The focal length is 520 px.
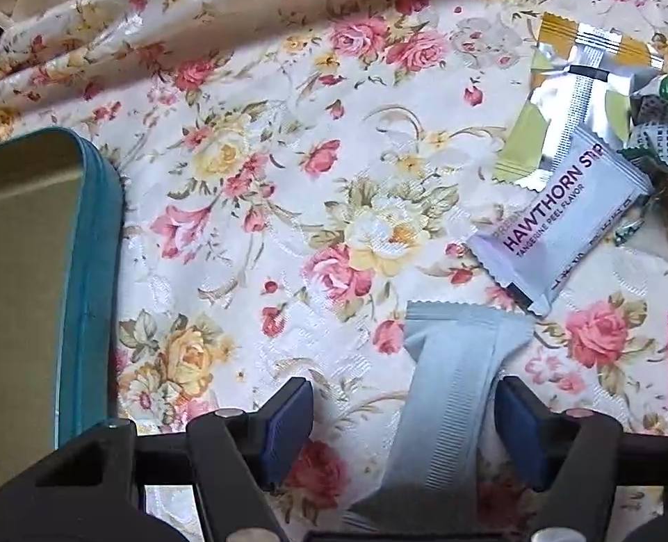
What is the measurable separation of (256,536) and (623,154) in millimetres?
162

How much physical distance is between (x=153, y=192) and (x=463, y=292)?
0.137 metres

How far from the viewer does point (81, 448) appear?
84 millimetres

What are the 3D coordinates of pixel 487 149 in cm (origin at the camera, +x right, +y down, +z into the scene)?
(5.7, -4.6, 18.6)

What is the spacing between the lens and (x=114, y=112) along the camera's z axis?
0.242 meters

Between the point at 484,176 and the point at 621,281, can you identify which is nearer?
the point at 621,281

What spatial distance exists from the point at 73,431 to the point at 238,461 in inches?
4.33

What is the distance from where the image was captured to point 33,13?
0.231 m

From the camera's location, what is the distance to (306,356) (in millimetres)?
177

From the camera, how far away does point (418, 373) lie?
14.9 cm

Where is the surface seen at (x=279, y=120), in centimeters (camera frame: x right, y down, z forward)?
(-2.4, -6.3, 21.3)

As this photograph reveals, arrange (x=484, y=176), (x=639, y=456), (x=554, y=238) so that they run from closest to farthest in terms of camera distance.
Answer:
(x=639, y=456) < (x=554, y=238) < (x=484, y=176)

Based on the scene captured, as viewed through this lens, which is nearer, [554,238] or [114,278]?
[554,238]

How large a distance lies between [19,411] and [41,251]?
0.246 ft

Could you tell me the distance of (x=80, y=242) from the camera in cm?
18.3

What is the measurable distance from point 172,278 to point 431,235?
101 mm

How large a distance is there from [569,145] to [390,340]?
3.71 inches

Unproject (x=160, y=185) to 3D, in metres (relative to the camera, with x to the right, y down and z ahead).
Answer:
(-0.076, -0.037, 0.216)

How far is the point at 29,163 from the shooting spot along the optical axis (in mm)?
228

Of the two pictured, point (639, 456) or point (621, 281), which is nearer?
point (639, 456)

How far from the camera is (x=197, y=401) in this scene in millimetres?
177

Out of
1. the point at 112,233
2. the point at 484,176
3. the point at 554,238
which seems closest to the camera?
the point at 554,238

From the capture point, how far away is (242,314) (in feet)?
0.615
